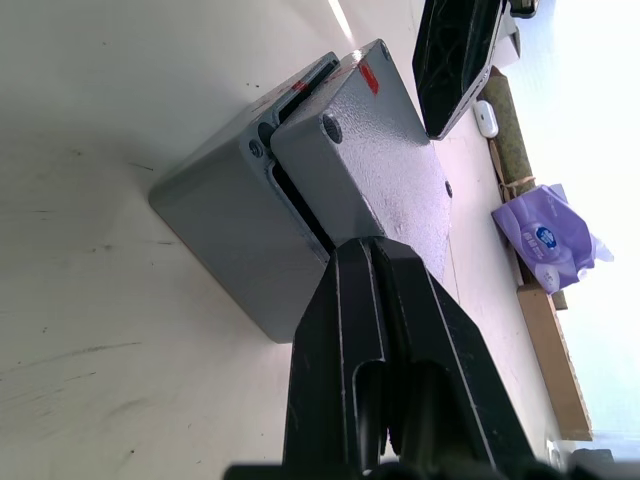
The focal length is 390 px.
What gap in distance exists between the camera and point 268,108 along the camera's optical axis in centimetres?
10.2

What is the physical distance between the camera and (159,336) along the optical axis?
0.105 metres

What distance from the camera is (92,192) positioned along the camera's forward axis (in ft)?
0.325

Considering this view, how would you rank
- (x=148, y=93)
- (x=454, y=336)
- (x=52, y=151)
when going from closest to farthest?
(x=454, y=336) < (x=52, y=151) < (x=148, y=93)

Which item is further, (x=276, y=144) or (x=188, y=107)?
(x=188, y=107)

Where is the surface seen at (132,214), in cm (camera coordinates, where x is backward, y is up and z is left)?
(-10.6, 0.6, 5.2)

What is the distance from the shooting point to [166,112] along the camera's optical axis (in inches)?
4.87

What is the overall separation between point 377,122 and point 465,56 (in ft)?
0.181

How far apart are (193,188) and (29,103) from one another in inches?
1.67

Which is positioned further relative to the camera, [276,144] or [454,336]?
[276,144]

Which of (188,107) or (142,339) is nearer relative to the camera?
(142,339)

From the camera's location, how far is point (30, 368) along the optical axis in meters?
0.080

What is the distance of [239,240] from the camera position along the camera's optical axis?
11.0 centimetres

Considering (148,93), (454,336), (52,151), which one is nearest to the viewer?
(454,336)

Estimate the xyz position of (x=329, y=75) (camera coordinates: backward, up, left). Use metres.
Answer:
(-0.136, 0.056, -0.003)

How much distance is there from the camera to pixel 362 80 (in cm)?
12.1

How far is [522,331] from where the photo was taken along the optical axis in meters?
0.467

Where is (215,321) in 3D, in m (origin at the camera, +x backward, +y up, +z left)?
(-0.120, -0.026, 0.032)

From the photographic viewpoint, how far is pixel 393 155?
4.93 inches

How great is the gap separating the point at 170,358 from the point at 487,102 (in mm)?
596

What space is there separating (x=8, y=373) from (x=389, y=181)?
102 millimetres

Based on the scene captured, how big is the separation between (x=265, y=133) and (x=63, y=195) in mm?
51

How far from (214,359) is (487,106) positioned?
0.573m
